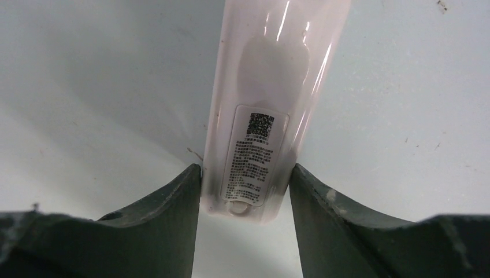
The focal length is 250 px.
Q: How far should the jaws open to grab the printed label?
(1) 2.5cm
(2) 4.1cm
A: 1
